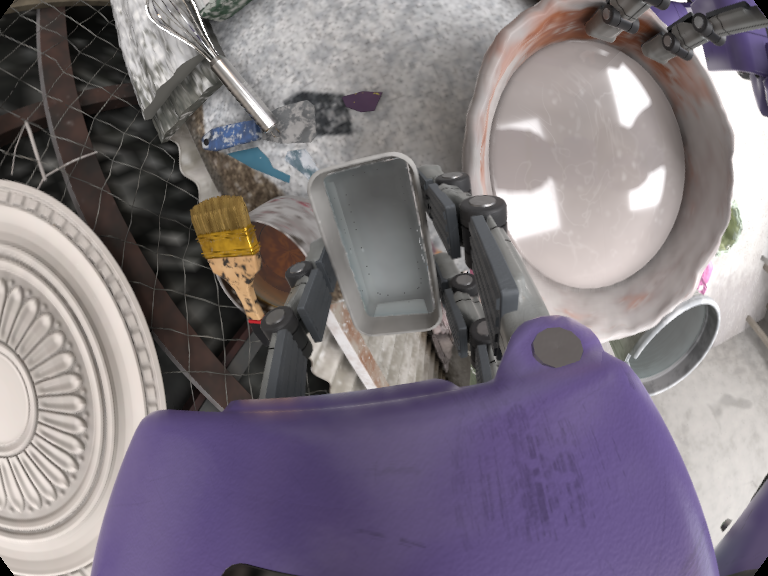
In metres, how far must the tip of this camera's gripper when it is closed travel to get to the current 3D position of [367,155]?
0.18

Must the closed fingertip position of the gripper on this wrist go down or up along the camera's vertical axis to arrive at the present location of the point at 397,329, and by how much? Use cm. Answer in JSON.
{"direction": "down", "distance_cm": 4.2}

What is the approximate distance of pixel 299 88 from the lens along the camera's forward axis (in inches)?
9.61

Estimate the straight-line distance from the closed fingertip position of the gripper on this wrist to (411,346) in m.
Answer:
1.03

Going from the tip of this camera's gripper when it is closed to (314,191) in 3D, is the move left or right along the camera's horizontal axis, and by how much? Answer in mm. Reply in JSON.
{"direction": "left", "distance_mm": 33}

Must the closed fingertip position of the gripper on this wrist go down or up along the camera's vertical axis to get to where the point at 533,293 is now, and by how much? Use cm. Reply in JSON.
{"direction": "down", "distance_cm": 1.8}

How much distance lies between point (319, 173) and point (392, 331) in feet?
0.33

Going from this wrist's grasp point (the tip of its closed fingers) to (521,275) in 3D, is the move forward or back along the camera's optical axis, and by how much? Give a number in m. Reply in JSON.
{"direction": "back", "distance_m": 0.096}

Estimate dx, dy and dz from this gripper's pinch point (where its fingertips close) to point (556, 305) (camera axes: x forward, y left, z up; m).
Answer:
(0.082, -0.161, -0.033)

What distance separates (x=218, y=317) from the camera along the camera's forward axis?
1.611 feet

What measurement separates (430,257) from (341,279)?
0.05 metres

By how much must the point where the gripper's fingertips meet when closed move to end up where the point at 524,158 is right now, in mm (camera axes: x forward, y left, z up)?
(47, -116, 89)

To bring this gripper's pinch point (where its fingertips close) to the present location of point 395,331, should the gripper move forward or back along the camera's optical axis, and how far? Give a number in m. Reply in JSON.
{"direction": "forward", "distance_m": 0.025}

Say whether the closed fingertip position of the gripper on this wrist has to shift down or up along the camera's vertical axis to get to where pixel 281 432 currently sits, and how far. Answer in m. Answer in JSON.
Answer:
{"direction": "down", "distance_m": 0.035}

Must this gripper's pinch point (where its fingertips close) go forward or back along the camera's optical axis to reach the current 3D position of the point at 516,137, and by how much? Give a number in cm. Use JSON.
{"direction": "forward", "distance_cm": 3.9}

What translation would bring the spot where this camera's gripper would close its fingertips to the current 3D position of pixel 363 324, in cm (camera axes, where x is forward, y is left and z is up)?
(3.1, 1.1, -4.0)

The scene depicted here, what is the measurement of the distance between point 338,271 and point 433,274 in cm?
5.1

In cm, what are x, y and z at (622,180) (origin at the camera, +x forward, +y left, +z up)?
(17.7, -21.5, 9.7)

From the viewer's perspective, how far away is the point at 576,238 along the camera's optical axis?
0.718 ft

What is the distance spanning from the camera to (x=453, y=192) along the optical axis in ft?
0.31
